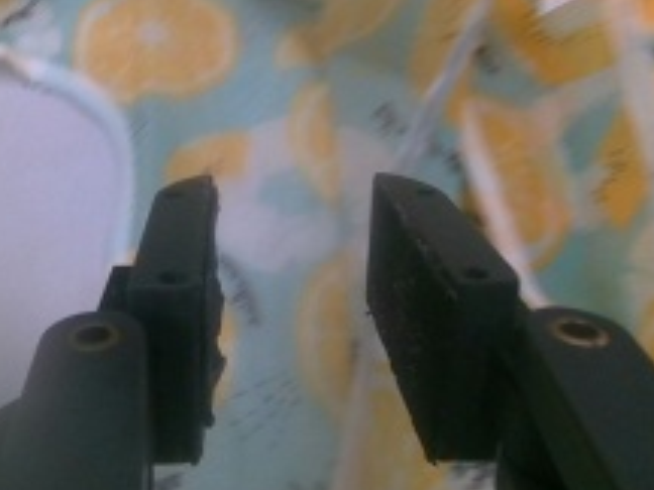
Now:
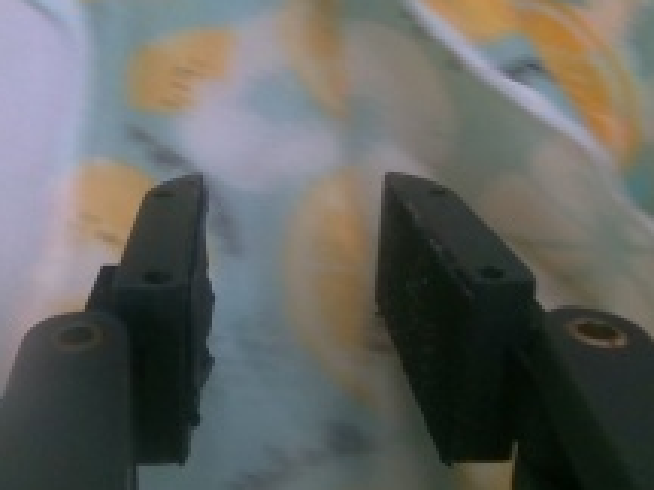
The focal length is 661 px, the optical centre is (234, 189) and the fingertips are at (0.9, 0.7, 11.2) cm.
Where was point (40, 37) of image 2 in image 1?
[86, 140]
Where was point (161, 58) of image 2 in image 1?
[190, 159]
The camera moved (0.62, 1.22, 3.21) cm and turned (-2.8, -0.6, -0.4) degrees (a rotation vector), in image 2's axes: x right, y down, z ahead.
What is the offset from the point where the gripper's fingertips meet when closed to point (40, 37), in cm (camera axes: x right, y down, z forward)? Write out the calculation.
Match in image 1: (86, 140)
Lens distortion: small
Corrected for the turn = (86, 140) rotated by (2.8, 0.6, 0.4) degrees = (93, 107)
Parallax in y = 107 - 37 = 70 px
Pixels from centre = 107 - 189 = -82 px
Depth = (focal length * move down - pixels from centre * move ahead) / parallax = (661 * 1.22 - (-82) * 3.21) / 70 = (806.42 - (-263.22)) / 70 = 1069.64 / 70 = 15.3 cm
Right of the camera = (x - centre x) * depth / focal length = (40 - 234) * 15.3 / 661 = -4.5 cm
Down from the camera = (y - centre y) * depth / focal length = (37 - 189) * 15.3 / 661 = -3.5 cm
Offset = (right, down, depth) - fingertips = (-4.5, -3.5, 15.3) - (0.9, 0.7, 11.2) = (-5.4, -4.2, 4.1) cm
Between the fingers? no
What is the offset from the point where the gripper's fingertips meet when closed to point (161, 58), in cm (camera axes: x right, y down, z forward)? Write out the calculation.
Match in image 1: (190, 159)
Lens distortion: small
Corrected for the turn = (190, 159) rotated by (2.8, 0.6, 0.4) degrees = (197, 126)
Parallax in y = 126 - 58 = 68 px
Pixels from centre = 126 - 189 = -63 px
Depth = (focal length * move down - pixels from centre * move ahead) / parallax = (661 * 1.22 - (-63) * 3.21) / 68 = (806.42 - (-202.23)) / 68 = 1008.65 / 68 = 14.8 cm
Right of the camera = (x - centre x) * depth / focal length = (161 - 234) * 14.8 / 661 = -1.6 cm
Down from the camera = (y - centre y) * depth / focal length = (58 - 189) * 14.8 / 661 = -2.9 cm
Offset = (right, down, depth) - fingertips = (-1.6, -2.9, 14.8) - (0.9, 0.7, 11.2) = (-2.5, -3.6, 3.6) cm
Between the fingers? no
